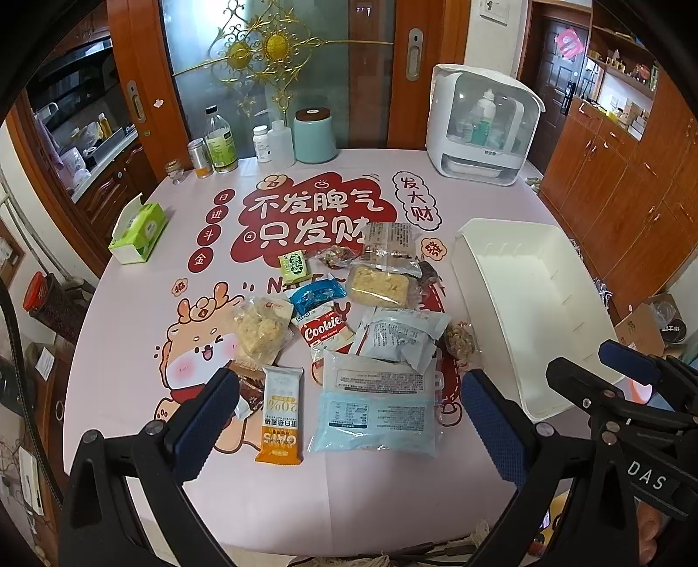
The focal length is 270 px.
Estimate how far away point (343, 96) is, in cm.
59.3
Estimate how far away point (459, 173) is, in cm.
58.8
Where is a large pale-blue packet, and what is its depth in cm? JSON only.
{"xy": [374, 414], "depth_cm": 28.1}
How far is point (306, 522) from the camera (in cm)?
22.9
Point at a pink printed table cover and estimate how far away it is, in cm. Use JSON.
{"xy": [131, 348], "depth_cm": 34.5}
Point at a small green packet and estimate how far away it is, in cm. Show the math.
Location: (294, 266)
Opposite edges: (281, 271), (308, 264)
Size in the image = √((308 − 281)² + (271 − 264)²) = 28 px
True size ≈ 4.4 cm
Depth = focal length × true size / size in the image = 270 × 4.4 / 28 = 42.4 cm
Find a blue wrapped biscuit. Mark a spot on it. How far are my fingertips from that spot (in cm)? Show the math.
Where the fingertips would meet: pixel (346, 365), depth ≈ 13.1 cm
Blue wrapped biscuit: pixel (316, 296), depth ≈ 37.9 cm
Forward = object depth − fingertip depth = 37.9 − 13.1 = 24.8 cm
Right of the fingertips ≈ -4.3 cm
Down from the fingertips ≈ -3.3 cm
Total distance = √(forward² + right² + down²) = √(24.8² + (-4.3)² + (-3.3)²) = 25.4 cm
